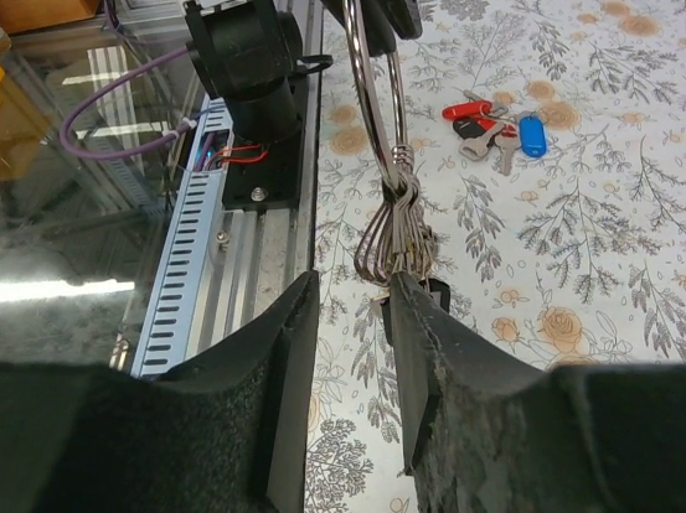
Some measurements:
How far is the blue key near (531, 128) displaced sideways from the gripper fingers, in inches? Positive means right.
6.3
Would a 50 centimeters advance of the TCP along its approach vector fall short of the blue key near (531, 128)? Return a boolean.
False
